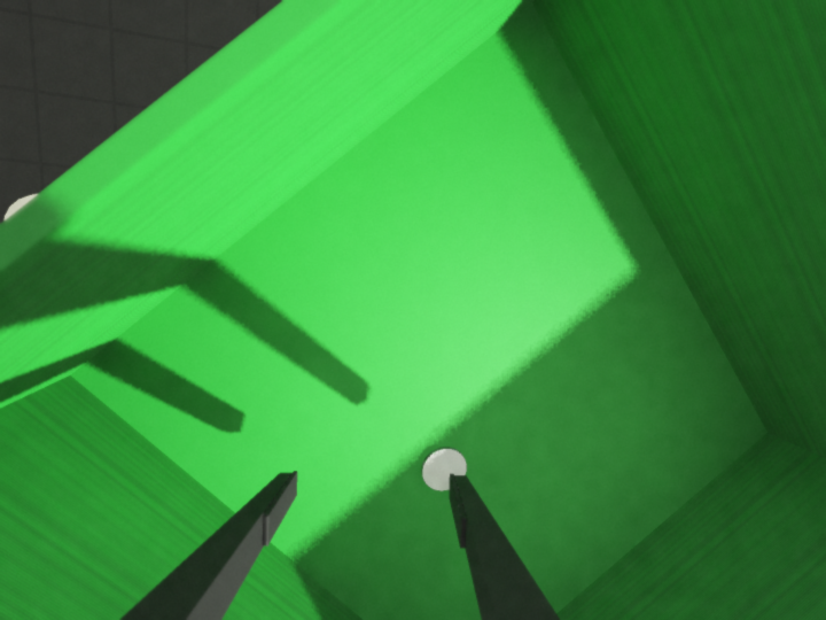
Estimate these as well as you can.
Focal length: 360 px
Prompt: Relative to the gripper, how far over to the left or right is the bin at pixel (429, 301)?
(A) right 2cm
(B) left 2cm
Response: (A) right 2cm

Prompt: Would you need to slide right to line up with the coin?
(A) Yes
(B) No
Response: (A) Yes

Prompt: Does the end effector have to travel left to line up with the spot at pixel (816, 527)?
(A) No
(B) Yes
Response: (A) No

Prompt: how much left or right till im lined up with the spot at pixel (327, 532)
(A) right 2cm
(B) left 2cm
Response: (B) left 2cm

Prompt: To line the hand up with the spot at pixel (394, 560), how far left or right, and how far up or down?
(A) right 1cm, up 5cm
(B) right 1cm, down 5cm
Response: (B) right 1cm, down 5cm

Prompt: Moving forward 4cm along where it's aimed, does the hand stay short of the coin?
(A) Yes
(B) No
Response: (B) No

